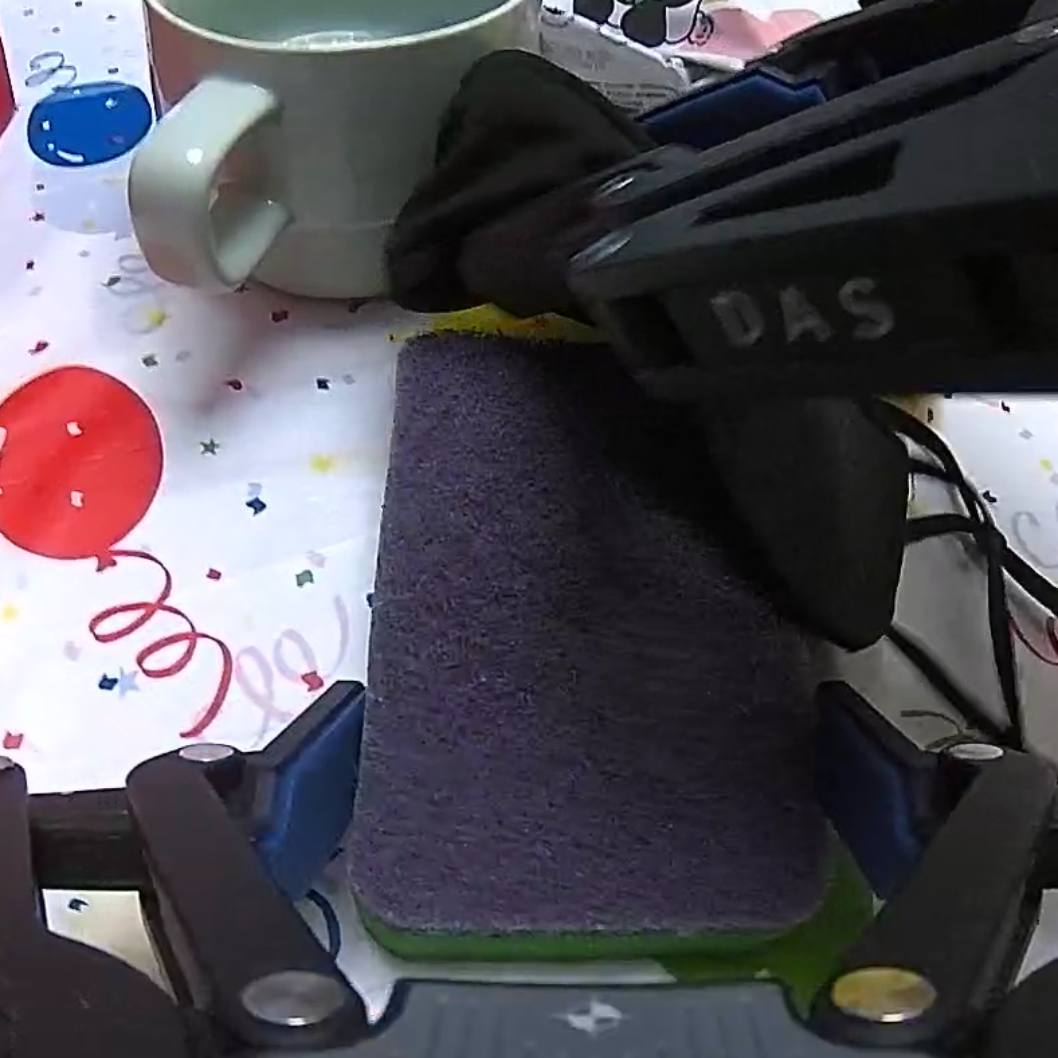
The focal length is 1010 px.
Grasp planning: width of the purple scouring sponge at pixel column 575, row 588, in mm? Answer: Something like 63 mm.
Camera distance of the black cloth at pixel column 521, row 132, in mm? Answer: Somewhere near 157 mm.
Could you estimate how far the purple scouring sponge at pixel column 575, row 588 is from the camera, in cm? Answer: Its depth is about 14.6 cm.
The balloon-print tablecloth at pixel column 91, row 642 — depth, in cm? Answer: That's 16.7 cm.
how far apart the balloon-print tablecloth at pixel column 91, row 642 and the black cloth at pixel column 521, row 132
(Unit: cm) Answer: They're about 11.8 cm apart.
